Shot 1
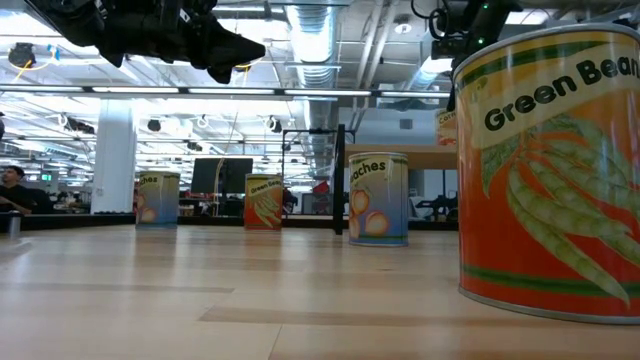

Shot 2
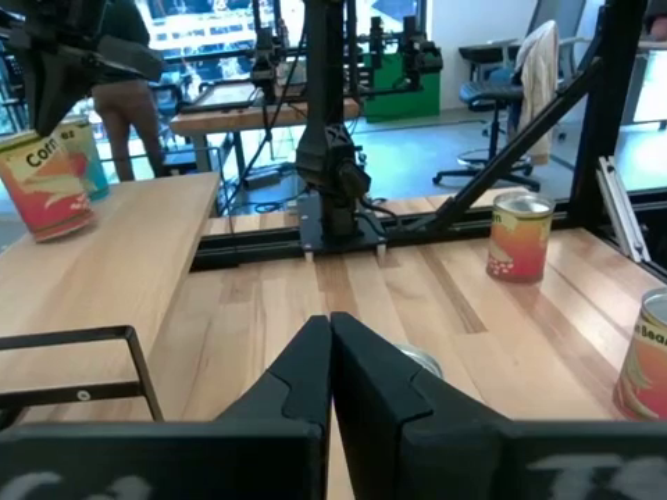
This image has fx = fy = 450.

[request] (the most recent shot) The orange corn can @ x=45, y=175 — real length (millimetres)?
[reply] 102 millimetres
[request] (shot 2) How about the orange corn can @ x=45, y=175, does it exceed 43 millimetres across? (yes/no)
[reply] yes
